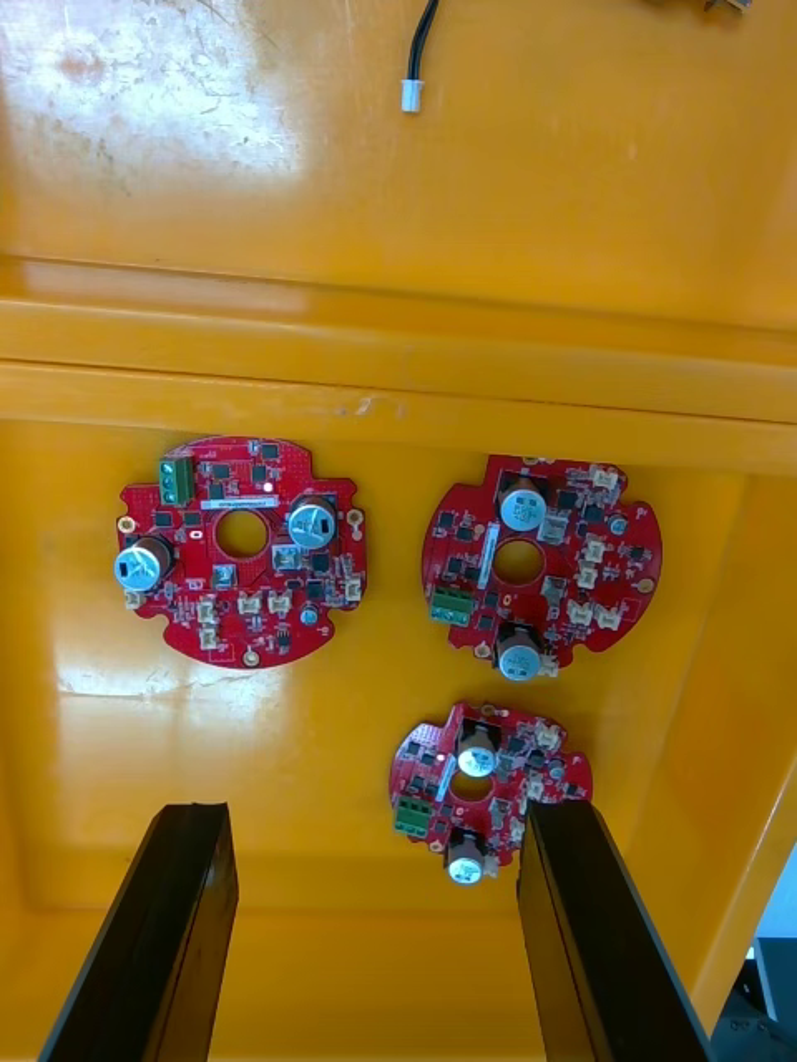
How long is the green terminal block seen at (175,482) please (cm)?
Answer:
1.7 centimetres
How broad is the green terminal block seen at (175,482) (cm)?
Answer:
1.1 centimetres
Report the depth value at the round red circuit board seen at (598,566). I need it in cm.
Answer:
24.9 centimetres
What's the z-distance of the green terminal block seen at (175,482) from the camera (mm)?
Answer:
229 millimetres
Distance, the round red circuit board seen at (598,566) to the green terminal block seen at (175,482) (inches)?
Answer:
6.3 inches
